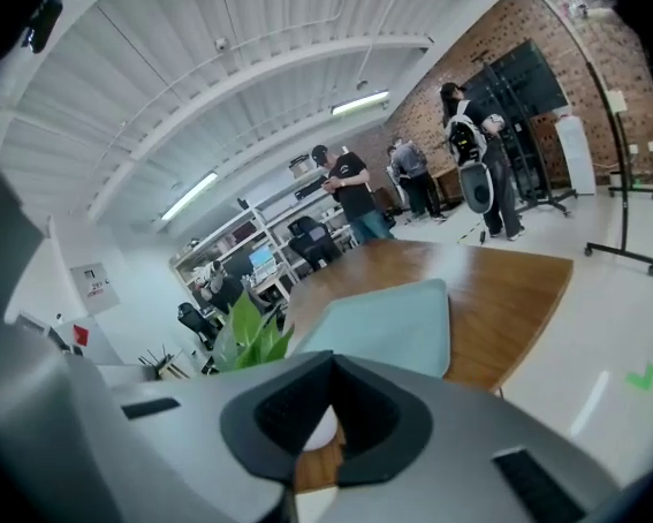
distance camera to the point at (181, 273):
2.81 meters.
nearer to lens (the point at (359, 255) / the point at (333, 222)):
The point at (359, 255).
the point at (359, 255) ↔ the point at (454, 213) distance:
2.89 meters.
